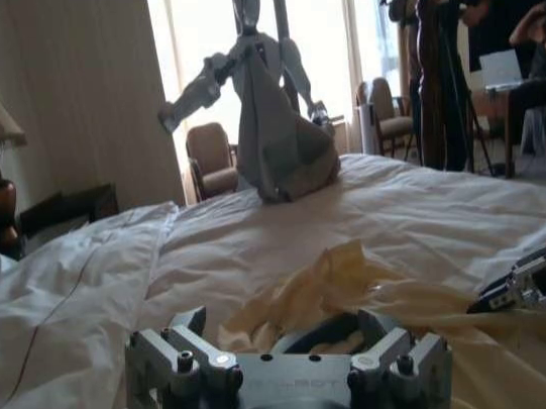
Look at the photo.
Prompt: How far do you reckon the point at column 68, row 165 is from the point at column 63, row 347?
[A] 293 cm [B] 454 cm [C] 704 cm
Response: A

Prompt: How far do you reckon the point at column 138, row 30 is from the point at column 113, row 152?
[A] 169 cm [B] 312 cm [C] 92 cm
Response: C

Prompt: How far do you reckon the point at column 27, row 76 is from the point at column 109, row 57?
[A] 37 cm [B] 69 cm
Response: B

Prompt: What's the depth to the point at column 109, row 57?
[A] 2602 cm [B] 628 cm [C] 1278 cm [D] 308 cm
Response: D

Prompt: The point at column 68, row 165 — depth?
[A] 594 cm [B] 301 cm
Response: B

